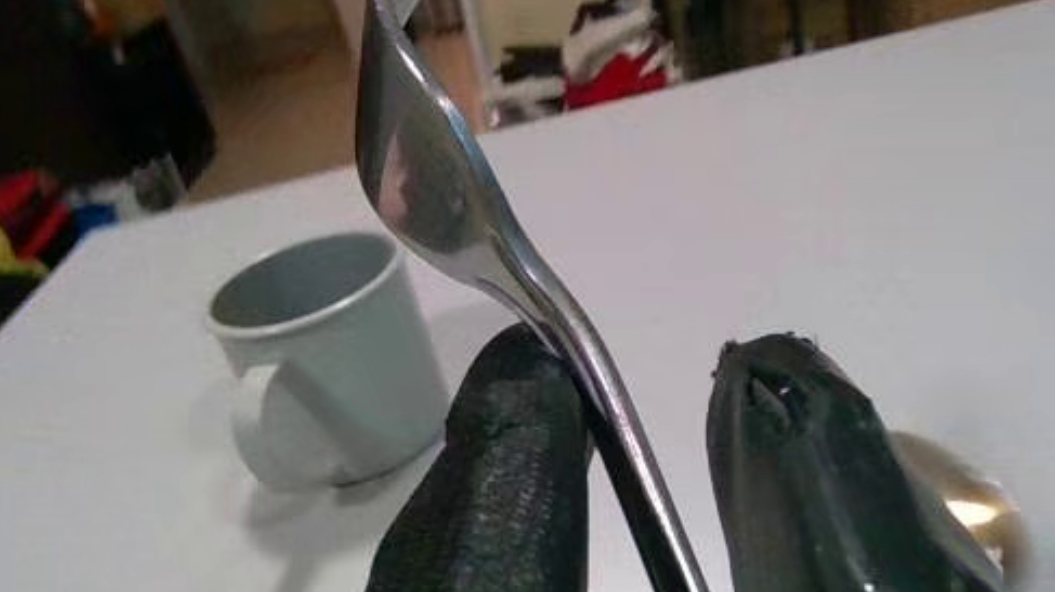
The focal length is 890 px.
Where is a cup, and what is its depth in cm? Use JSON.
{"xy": [341, 395], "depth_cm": 32.7}
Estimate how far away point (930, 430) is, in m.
0.309
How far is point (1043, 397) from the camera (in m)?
0.313
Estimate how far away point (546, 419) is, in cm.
7.4
